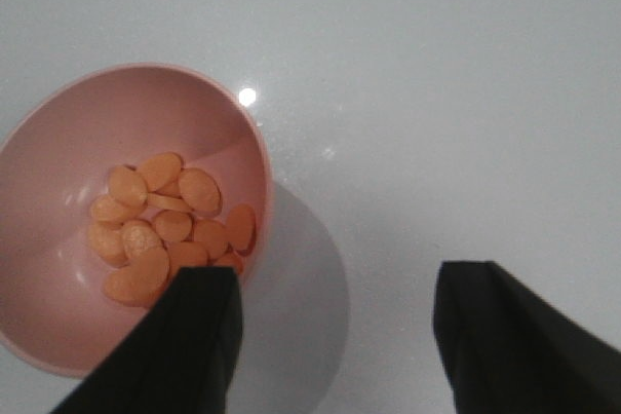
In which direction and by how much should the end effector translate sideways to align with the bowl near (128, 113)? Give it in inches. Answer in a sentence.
The lateral offset of the bowl near (128, 113) from the gripper fingertips is 4.0 inches left.
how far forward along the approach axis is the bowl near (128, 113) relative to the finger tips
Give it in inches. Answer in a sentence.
Only counting the approach direction, the bowl near (128, 113) is forward of the fingertip plane by 5.8 inches.
